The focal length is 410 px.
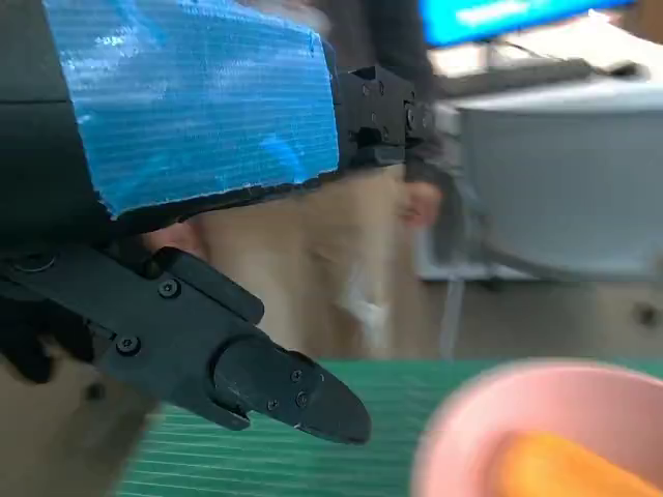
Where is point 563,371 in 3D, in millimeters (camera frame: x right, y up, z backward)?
(156, -81, -270)

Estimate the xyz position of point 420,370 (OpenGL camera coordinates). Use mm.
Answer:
(93, -122, -416)

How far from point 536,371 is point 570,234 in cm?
71.6

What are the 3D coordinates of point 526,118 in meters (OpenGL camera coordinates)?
(0.373, 0.251, -0.764)

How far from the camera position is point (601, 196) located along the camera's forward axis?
0.79 meters

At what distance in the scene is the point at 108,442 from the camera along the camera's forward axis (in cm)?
134.0

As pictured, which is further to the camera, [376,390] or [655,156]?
[655,156]

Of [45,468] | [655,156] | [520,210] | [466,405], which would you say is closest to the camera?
[466,405]

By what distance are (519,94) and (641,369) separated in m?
0.73

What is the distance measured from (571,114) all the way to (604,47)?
606mm

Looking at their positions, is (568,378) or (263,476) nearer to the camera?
(568,378)

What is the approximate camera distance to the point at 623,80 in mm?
940

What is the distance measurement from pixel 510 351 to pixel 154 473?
1331 mm

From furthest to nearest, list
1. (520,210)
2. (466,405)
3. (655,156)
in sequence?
(520,210)
(655,156)
(466,405)

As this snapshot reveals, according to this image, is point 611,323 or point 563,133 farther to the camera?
point 611,323

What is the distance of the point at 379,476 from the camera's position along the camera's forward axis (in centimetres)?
33.2

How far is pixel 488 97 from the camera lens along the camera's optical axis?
0.92 m

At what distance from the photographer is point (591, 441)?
0.915ft

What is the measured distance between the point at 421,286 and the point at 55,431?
149.2 centimetres

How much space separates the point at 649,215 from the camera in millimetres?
787

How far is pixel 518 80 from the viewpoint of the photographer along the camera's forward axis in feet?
3.29

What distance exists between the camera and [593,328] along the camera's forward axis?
1.44 m

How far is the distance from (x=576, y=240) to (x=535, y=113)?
0.987ft
